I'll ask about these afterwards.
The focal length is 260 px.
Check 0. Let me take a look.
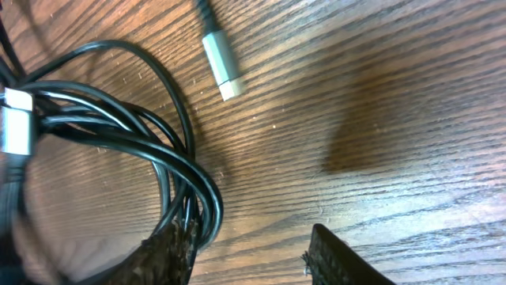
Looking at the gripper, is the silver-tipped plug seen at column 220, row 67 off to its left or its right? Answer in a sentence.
Horizontally, the silver-tipped plug seen at column 220, row 67 is offset from the gripper to the left.
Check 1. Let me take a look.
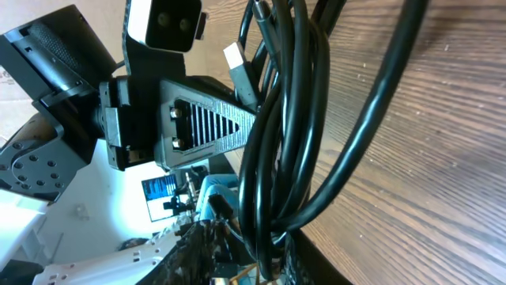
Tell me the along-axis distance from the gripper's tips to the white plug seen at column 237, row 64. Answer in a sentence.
The along-axis distance from the fingertips to the white plug seen at column 237, row 64 works out to 9 centimetres.
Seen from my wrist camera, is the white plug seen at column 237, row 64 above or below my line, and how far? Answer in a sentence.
Seen from the wrist camera, the white plug seen at column 237, row 64 sits off the gripper axis vertically, at 5 centimetres up.
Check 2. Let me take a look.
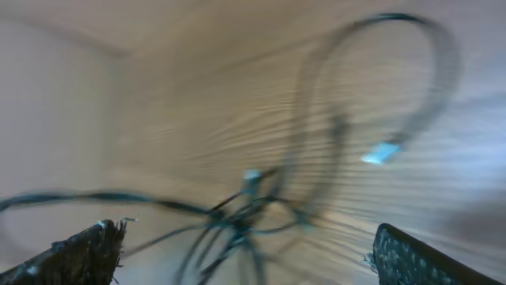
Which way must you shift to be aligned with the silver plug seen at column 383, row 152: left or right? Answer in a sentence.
From the hand's current position, the silver plug seen at column 383, row 152 is to the right.
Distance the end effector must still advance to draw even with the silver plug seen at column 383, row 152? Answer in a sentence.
The axial distance from the jaws to the silver plug seen at column 383, row 152 is 15 centimetres.
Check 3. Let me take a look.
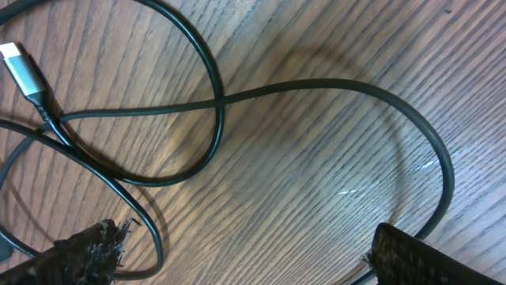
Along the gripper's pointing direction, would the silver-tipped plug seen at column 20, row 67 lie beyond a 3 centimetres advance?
Yes
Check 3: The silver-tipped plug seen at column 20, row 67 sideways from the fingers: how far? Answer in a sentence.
The left/right gap between the gripper fingers and the silver-tipped plug seen at column 20, row 67 measures 13 centimetres left.
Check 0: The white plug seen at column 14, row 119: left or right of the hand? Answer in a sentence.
To line up with the white plug seen at column 14, row 119, the gripper must shift left.
